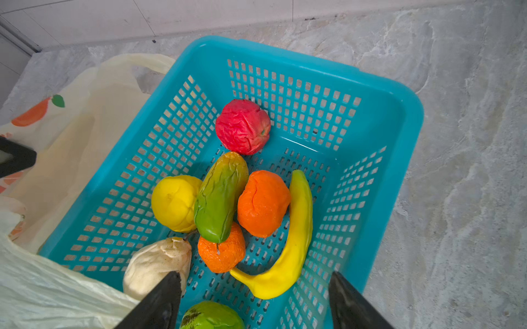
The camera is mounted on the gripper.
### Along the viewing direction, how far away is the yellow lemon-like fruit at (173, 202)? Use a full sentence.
From where the picture was taken, the yellow lemon-like fruit at (173, 202) is about 21.1 cm away.

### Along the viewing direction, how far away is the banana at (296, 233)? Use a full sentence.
From where the picture was taken, the banana at (296, 233) is about 20.3 cm away.

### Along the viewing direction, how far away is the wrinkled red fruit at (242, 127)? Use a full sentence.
From where the picture was taken, the wrinkled red fruit at (242, 127) is about 22.2 cm away.

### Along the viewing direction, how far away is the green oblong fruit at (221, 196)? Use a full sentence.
From where the picture was taken, the green oblong fruit at (221, 196) is about 19.4 cm away.

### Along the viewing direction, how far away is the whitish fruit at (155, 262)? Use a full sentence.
From where the picture was taken, the whitish fruit at (155, 262) is about 20.0 cm away.

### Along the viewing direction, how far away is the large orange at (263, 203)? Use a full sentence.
From where the picture was taken, the large orange at (263, 203) is about 18.8 cm away.

